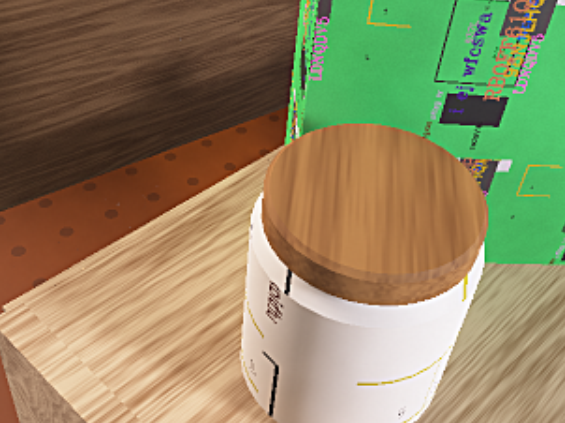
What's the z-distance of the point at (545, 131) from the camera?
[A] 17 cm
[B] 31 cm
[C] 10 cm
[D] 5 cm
B
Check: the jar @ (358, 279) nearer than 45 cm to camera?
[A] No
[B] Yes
B
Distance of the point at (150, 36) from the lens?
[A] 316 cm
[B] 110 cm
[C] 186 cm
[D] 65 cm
B
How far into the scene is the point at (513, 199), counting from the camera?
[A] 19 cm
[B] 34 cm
B
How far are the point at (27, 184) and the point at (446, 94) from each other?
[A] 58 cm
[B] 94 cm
B
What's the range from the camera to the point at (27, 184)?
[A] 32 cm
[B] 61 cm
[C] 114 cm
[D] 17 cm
C
